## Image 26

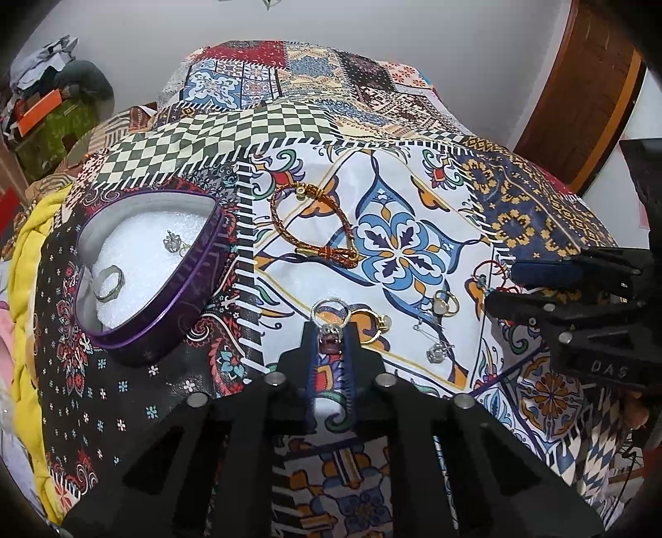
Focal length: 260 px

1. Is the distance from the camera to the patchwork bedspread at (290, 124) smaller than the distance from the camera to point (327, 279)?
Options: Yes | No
No
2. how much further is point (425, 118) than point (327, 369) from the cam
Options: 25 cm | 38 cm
38 cm
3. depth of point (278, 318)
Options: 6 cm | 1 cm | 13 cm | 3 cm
13 cm
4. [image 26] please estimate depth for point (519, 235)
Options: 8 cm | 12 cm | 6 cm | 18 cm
18 cm
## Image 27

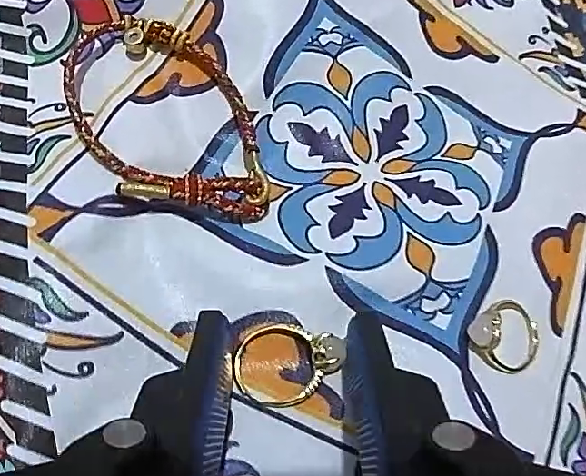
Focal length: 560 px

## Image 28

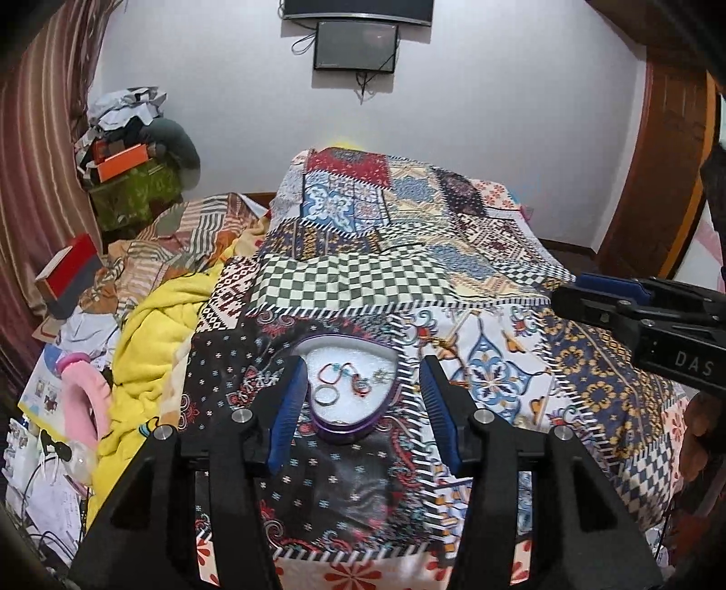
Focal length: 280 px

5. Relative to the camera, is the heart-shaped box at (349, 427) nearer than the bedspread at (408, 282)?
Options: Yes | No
Yes
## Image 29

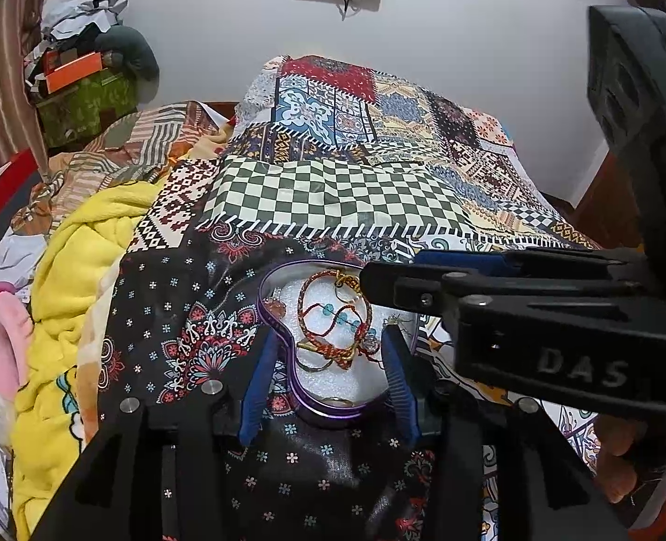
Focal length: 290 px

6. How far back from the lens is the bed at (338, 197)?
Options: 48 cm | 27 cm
27 cm
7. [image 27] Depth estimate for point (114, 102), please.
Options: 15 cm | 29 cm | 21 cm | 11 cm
15 cm
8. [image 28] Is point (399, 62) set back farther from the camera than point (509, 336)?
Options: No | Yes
Yes
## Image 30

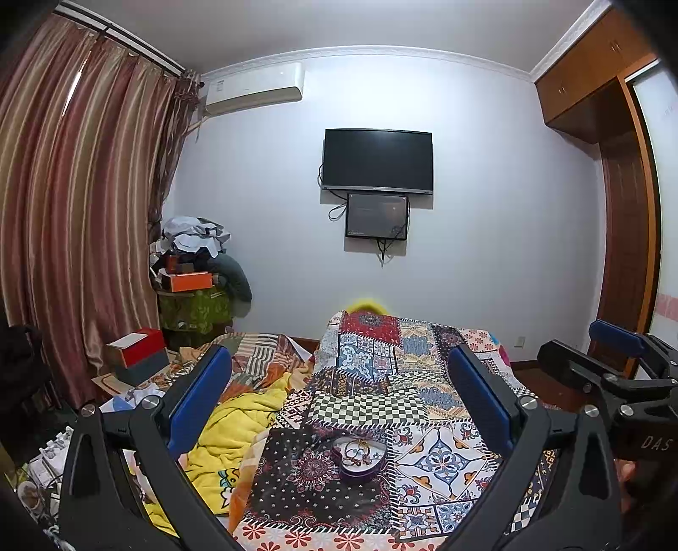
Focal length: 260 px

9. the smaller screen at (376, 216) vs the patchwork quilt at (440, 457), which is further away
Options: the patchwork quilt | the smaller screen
the smaller screen
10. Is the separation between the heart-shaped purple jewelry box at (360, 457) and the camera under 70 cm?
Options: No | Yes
Yes
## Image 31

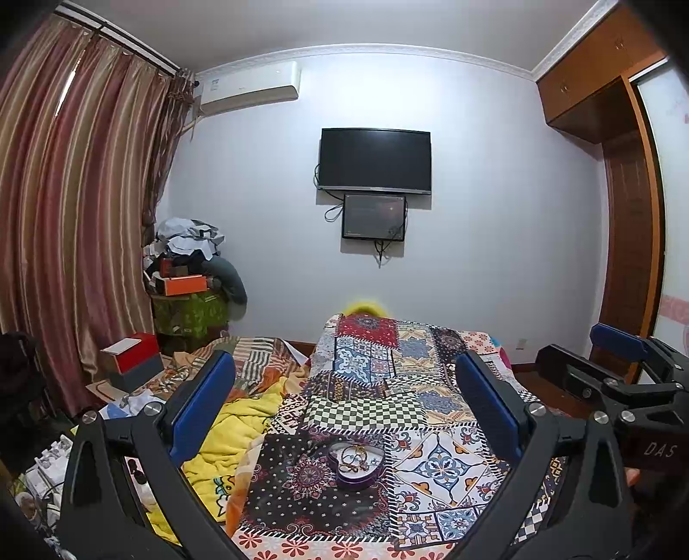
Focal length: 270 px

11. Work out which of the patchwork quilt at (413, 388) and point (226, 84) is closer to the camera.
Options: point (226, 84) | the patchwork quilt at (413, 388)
the patchwork quilt at (413, 388)
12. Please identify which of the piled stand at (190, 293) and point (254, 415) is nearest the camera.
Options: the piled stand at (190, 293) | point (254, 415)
point (254, 415)
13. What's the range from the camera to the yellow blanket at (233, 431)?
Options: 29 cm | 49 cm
49 cm
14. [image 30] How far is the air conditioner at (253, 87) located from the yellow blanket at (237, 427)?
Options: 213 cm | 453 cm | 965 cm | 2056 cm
213 cm
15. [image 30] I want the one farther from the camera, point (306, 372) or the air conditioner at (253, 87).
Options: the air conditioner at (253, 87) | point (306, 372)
the air conditioner at (253, 87)
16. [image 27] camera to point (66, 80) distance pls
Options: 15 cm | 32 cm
15 cm
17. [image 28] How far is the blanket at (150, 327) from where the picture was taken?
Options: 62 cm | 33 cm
33 cm
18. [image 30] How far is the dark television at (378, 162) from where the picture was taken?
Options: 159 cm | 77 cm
159 cm
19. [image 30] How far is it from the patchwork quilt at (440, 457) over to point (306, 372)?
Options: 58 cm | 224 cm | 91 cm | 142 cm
58 cm
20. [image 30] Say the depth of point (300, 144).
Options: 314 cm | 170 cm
170 cm
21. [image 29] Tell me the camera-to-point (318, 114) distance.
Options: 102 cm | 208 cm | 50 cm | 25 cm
50 cm
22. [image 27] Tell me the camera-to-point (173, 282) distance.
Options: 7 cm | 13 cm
13 cm
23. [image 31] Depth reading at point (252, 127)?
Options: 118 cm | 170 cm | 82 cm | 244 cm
170 cm
